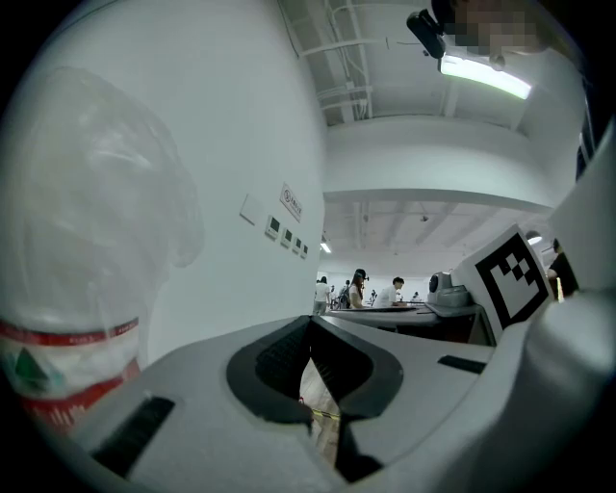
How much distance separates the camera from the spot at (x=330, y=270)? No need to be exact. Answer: Close to 5.1 meters.
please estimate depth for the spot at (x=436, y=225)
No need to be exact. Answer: About 3.0 meters from the camera.
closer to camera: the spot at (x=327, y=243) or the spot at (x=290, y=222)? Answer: Should be the spot at (x=290, y=222).
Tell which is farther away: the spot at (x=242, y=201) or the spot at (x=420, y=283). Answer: The spot at (x=420, y=283) is the farther one.
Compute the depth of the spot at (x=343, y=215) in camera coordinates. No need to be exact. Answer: Roughly 4.0 meters.
